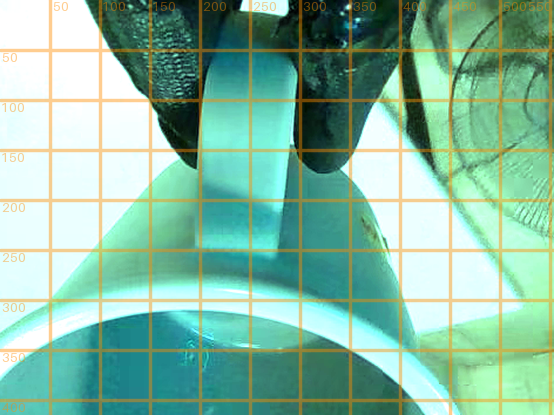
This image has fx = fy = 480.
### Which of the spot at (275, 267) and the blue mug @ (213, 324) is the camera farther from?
The blue mug @ (213, 324)

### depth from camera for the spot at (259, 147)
6.4 centimeters

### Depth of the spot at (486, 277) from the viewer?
43.2 centimeters

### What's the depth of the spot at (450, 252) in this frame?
40.4 centimeters

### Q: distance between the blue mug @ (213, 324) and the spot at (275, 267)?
9.9 centimeters

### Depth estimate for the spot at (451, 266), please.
42.1 centimeters

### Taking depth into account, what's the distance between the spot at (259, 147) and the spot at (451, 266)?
39.6 centimeters

